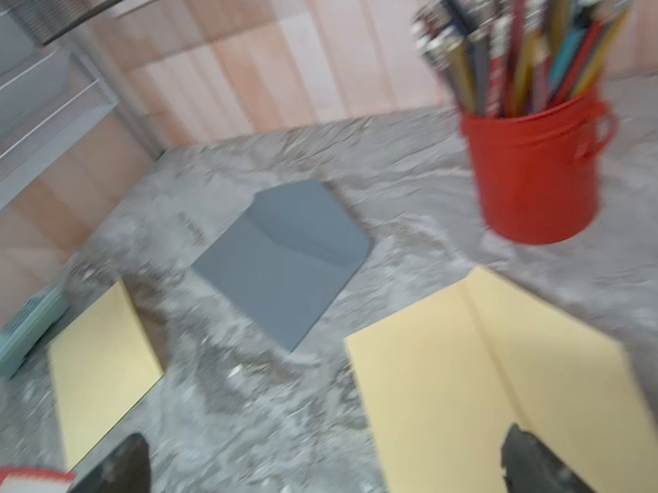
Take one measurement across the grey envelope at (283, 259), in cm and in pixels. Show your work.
Real size ≈ 16.2 cm
Edges: (240, 309), (335, 202)
Size in pixels = √((335 - 240)² + (309 - 202)²) = 143 px
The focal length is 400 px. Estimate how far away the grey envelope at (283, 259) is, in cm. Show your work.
Depth = focal length × real size / size in pixels = 400 × 16.2 / 143 = 45.3 cm
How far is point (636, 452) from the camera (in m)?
0.221
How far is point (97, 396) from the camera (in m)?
0.439
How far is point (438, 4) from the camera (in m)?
0.264
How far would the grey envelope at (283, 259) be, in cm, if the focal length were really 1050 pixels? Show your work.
Depth = focal length × real size / size in pixels = 1050 × 16.2 / 143 = 119.0 cm
